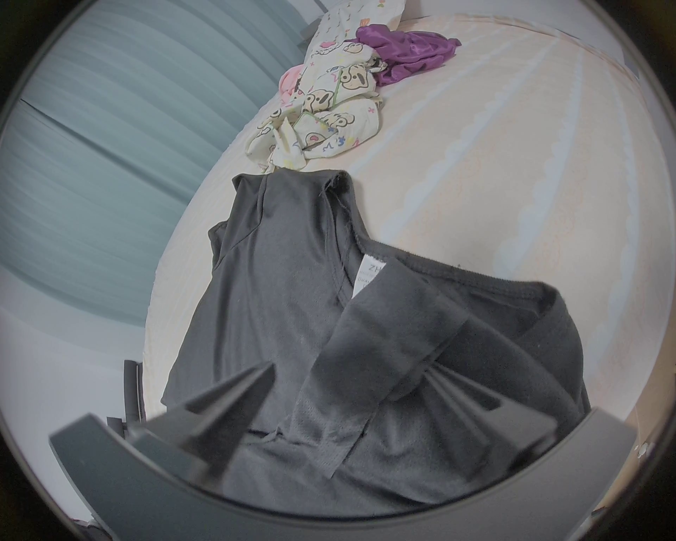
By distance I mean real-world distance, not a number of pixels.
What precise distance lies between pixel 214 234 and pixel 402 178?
0.969 ft

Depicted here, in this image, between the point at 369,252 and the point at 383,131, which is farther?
the point at 383,131

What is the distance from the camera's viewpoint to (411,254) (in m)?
0.108

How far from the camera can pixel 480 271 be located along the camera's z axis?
0.090 meters

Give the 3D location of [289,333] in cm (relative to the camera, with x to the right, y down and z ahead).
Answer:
(-4.0, 5.2, 14.3)

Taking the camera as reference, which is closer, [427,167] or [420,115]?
[427,167]

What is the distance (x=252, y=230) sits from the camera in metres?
0.230

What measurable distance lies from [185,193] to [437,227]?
165.9 cm

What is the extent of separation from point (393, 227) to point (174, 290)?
24.10 inches

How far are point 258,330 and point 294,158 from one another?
210 millimetres

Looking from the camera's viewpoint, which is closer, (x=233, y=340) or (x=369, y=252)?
(x=369, y=252)

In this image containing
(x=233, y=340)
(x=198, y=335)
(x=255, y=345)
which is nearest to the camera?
(x=255, y=345)

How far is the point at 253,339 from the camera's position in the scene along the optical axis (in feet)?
0.542

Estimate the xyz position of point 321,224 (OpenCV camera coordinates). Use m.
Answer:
(-0.014, -0.040, 0.159)

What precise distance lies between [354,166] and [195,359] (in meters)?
0.338

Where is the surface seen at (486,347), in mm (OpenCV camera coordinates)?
(74, 38, 71)

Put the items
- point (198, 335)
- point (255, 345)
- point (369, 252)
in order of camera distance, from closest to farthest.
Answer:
1. point (369, 252)
2. point (255, 345)
3. point (198, 335)

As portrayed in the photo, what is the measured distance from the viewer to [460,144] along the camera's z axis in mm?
118

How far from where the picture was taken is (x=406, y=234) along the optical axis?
0.124m

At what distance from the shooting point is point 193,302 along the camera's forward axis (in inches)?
11.75

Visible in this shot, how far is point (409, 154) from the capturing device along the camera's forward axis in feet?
0.468

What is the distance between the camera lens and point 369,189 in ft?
0.504

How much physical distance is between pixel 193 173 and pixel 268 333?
152.9cm
